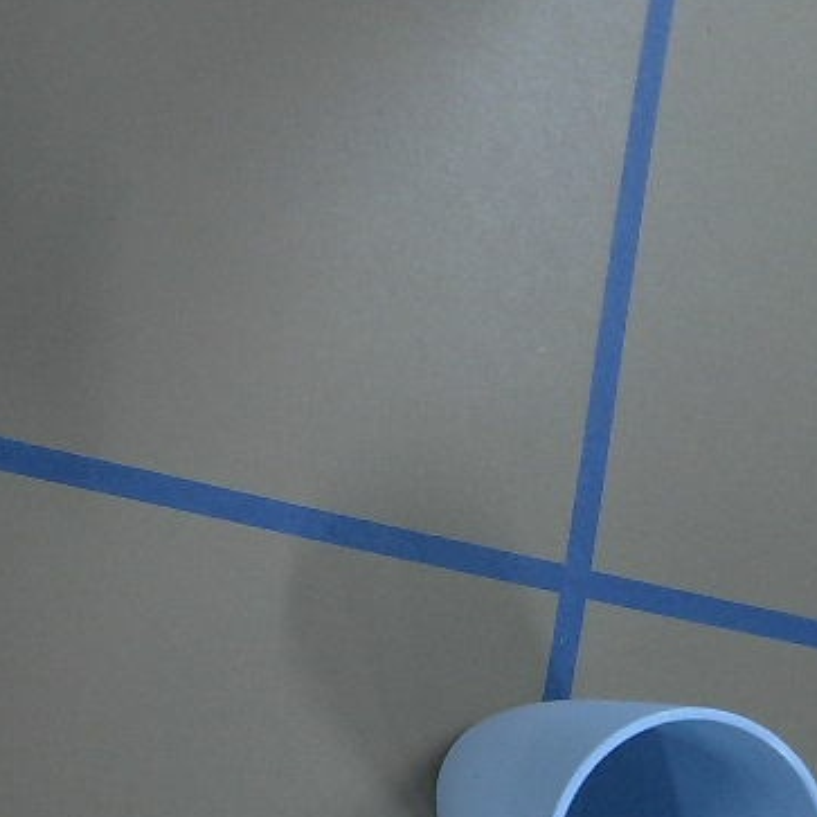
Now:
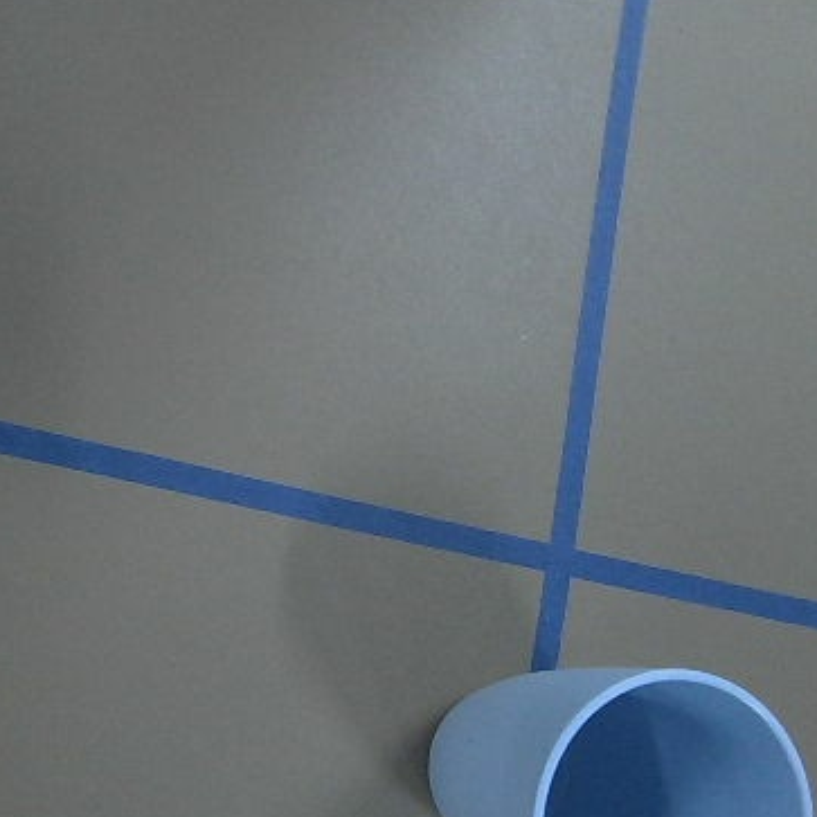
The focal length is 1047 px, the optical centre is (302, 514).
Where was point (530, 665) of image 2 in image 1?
[542, 691]
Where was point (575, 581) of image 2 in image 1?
[591, 603]
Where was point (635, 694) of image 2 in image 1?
[652, 732]
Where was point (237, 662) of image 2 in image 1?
[238, 686]
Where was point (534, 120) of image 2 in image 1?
[554, 124]
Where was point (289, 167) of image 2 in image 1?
[298, 173]
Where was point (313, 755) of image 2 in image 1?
[317, 782]
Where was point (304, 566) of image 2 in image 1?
[310, 586]
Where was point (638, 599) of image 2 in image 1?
[656, 623]
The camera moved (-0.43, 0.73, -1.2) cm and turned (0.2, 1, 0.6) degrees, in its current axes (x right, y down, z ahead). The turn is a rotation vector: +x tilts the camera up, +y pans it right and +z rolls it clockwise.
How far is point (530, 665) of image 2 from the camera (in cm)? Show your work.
Same point in image 1: (542, 691)
Lens distortion: small
Corrected for the turn = (542, 691) rotated by (-0.2, -1, -0.6) degrees = (525, 692)
Parallax in y = 692 - 665 = 27 px
Pixels from centre = 692 - 514 = 178 px
Depth = (focal length · move down - pixels from centre · move ahead) / parallax = (1047 · 0.73 - 178 · (-1.2)) / 27 = (764.31 - (-213.6)) / 27 = 977.91 / 27 = 36.2 cm
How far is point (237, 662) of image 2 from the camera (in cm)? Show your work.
Same point in image 1: (238, 686)
Lens distortion: small
Corrected for the turn = (238, 686) rotated by (-0.2, -1, -0.6) degrees = (221, 691)
Parallax in y = 691 - 662 = 29 px
Pixels from centre = 691 - 514 = 177 px
Depth = (focal length · move down - pixels from centre · move ahead) / parallax = (1047 · 0.73 - 177 · (-1.2)) / 29 = (764.31 - (-212.4)) / 29 = 976.71 / 29 = 33.7 cm
